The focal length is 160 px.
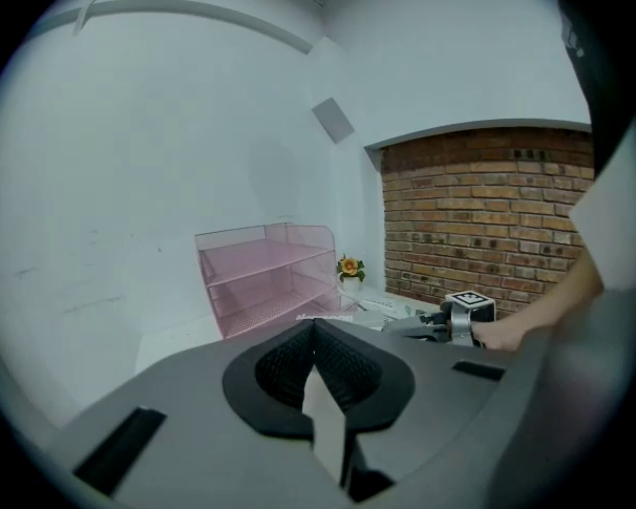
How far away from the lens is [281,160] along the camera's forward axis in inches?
22.40

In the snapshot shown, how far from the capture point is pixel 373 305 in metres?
0.42

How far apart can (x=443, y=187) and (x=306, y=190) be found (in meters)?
0.65

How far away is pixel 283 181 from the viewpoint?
591 mm

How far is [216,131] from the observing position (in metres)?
0.38

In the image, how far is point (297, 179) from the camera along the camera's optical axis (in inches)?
24.93

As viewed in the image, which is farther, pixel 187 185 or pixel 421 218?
pixel 421 218

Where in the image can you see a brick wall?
[483,213]

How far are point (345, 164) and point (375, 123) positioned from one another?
0.25 m

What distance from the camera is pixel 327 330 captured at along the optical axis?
0.09 m

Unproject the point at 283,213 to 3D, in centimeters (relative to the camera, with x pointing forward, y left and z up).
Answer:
(61.1, 13.7, 16.4)

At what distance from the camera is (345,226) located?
2.724 feet

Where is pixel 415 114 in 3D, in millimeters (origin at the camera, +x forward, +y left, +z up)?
(475, -422, 590)

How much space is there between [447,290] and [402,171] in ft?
2.19

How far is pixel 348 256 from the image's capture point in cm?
85.4

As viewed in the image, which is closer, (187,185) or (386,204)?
(187,185)

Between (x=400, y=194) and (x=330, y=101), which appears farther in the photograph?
(x=400, y=194)

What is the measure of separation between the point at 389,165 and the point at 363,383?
38.17 inches
